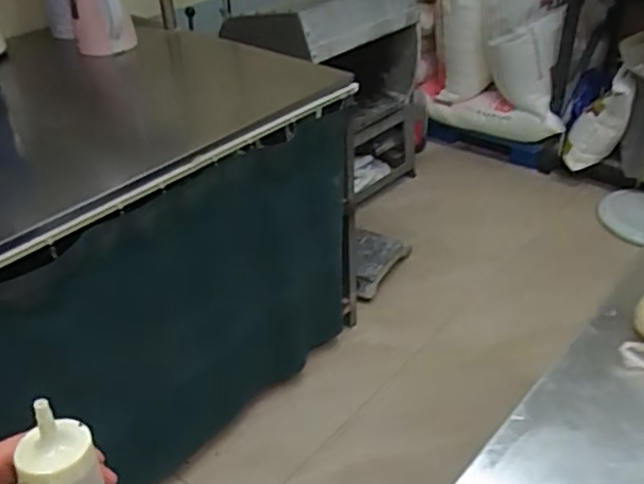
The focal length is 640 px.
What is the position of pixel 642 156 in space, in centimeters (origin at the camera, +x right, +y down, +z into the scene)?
(122.9, -32.7, 242.0)

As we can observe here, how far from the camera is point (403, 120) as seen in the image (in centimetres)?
264.3

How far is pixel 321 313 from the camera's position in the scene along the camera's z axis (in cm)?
157.7

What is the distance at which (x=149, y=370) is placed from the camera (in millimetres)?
1052

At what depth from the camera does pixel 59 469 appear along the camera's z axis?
392 millimetres

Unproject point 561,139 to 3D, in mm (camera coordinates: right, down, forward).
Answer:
(983, -422, 2589)

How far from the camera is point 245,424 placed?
174.3 centimetres

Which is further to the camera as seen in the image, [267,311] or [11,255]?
[267,311]

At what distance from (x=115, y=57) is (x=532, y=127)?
1775mm

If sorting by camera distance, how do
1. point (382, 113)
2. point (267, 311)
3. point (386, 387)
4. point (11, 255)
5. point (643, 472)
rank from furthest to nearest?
1. point (382, 113)
2. point (386, 387)
3. point (267, 311)
4. point (11, 255)
5. point (643, 472)

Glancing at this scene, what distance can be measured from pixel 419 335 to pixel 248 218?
79.9cm

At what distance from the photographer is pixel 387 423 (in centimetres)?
167.4

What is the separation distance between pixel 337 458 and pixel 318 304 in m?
0.400

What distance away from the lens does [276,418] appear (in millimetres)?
1738

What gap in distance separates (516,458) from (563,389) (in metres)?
0.108

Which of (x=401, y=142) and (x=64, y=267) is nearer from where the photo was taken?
(x=64, y=267)

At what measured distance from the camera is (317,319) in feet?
5.170

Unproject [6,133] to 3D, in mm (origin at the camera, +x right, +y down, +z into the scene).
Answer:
(-790, -272, 1606)

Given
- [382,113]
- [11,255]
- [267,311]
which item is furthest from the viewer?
[382,113]

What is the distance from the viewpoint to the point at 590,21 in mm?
2420

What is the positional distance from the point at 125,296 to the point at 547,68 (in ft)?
6.930

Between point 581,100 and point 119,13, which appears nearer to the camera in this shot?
point 119,13

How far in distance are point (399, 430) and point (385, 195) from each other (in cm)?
118.0
